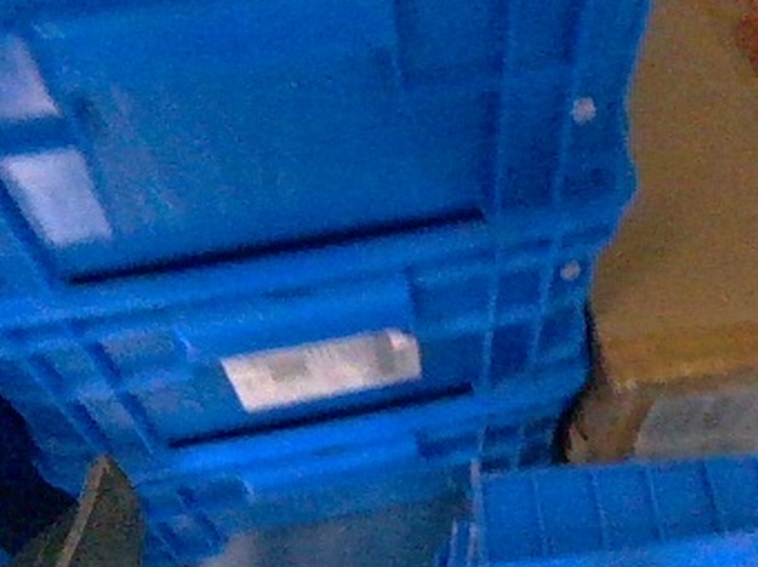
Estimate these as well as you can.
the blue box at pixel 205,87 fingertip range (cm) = 24.0
